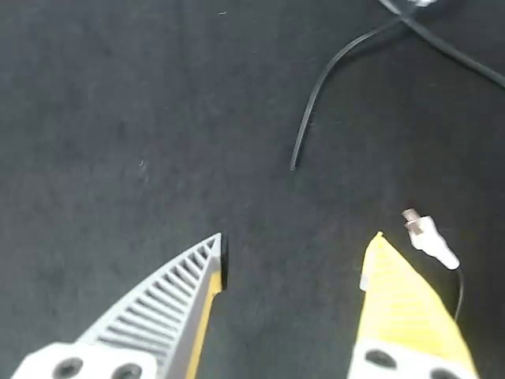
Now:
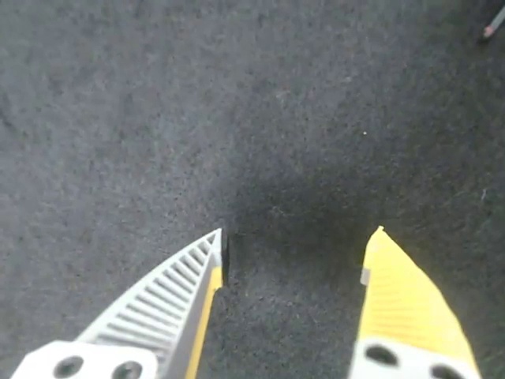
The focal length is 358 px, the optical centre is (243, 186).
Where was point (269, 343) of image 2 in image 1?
[272, 338]
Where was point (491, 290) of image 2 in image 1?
hidden
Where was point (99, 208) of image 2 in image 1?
hidden
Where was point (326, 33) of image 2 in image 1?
[234, 194]
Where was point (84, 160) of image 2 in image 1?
hidden
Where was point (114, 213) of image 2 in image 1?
hidden
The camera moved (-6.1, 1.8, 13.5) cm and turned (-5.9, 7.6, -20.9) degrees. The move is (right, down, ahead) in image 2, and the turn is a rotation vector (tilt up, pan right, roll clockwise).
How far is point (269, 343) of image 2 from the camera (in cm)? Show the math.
Same point in image 1: (272, 338)
Lens distortion: small
Without the rotation = (272, 338) rotated by (5.9, -7.6, 20.9) degrees = (177, 290)
Disparity in x = 177 − 269 = -92 px
Pixels from centre = 177 − 243 = -66 px
Depth = (focal length × move right − pixels from centre × move ahead) ÷ disparity = (358 × (-6.1) − (-66) × 13.5) ÷ (-92) = (-2183.8 − (-891)) ÷ (-92) = -1292.8 ÷ (-92) = 14.1 cm
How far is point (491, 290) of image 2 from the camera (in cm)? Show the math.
Same point in image 1: hidden, so can't triangulate
Estimated depth ≈ 13.1 cm
